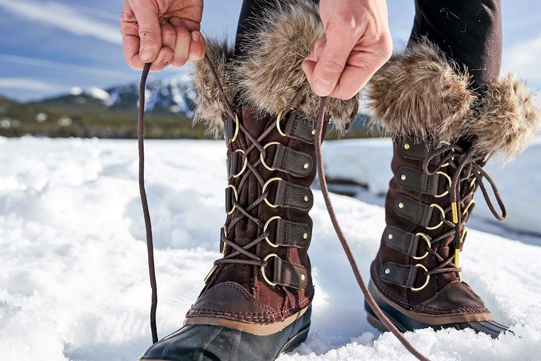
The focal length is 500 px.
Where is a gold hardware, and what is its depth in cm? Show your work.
Pixel: (267, 225)
Edge pixels: (271, 246), (272, 216)
Span in the image = sqrt((272 - 271)^2 + (246 - 216)^2) = 30 px
Physical span: about 3.0 cm
Depth = focal length * physical span / span in the image = 500 * 3.0 / 30 = 50.0 cm
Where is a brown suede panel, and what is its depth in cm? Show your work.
Pixel: (251, 231)
Edge pixels: (263, 322), (269, 114)
Span in the image = sqrt((269 - 263)^2 + (322 - 114)^2) = 208 px
Physical span: about 21.0 cm
Depth = focal length * physical span / span in the image = 500 * 21.0 / 208 = 50.5 cm
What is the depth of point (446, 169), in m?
0.56
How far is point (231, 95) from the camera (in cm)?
52.0
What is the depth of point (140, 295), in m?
0.60
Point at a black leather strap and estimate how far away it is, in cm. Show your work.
Pixel: (290, 160)
Edge pixels: (267, 149), (311, 168)
Span in the image = sqrt((311 - 267)^2 + (168 - 149)^2) = 48 px
Physical span: about 4.8 cm
Depth = focal length * physical span / span in the image = 500 * 4.8 / 48 = 50.0 cm
